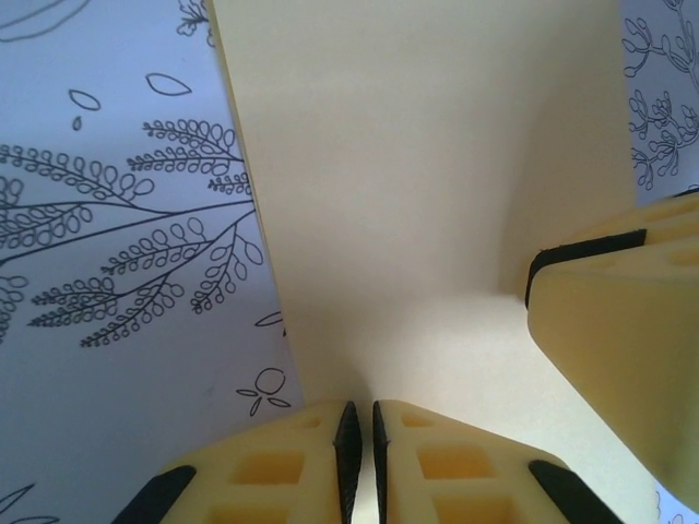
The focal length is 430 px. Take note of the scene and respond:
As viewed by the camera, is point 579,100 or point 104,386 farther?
point 579,100

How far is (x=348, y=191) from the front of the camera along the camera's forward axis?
89 millimetres

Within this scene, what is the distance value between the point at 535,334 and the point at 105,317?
8.1cm

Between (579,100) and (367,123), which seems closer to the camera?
(367,123)

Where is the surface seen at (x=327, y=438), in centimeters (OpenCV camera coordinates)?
(-0.4, 3.0, 7.2)

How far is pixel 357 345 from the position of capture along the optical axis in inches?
3.64

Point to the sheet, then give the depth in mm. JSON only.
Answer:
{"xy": [437, 164], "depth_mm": 97}

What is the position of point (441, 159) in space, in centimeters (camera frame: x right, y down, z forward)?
(2.0, -2.4, 9.8)

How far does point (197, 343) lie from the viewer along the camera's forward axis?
79mm

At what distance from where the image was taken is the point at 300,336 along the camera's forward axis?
3.43 inches

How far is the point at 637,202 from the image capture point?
0.428 ft

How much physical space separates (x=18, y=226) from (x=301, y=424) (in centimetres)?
5.7

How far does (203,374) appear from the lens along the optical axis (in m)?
0.080

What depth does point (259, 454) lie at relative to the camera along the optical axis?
0.231ft

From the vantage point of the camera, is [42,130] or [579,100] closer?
[42,130]

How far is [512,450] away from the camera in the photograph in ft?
0.218

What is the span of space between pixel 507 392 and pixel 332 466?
6.3cm
